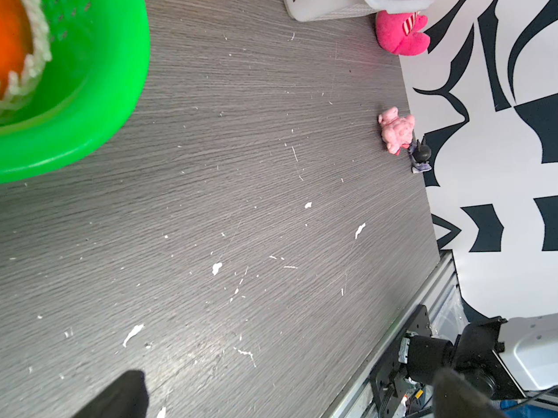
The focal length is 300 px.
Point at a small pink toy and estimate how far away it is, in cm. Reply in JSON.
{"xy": [396, 129], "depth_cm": 47.3}
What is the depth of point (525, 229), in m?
0.586
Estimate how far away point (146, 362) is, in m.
0.204
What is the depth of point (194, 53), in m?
0.256
